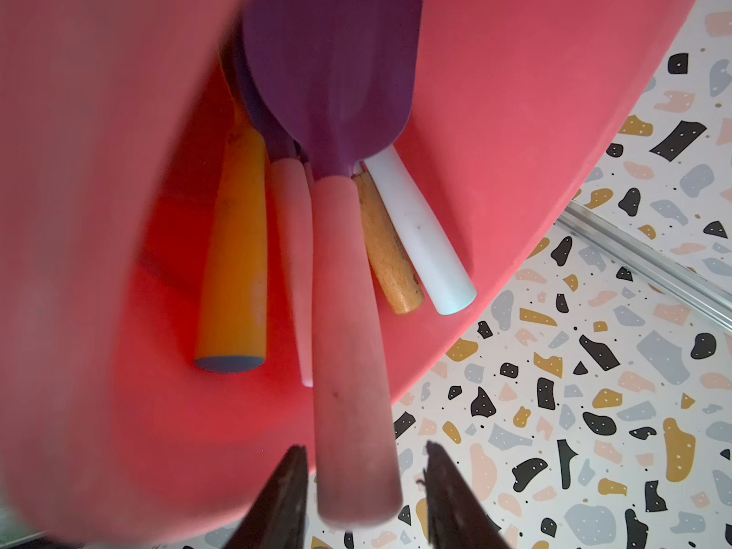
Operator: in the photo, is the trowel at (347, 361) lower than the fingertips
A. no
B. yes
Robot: A
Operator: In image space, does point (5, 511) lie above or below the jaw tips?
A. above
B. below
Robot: B
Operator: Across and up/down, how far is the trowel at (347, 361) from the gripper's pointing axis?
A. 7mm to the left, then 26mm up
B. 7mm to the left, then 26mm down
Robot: A
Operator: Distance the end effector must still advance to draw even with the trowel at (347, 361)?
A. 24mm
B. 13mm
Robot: B
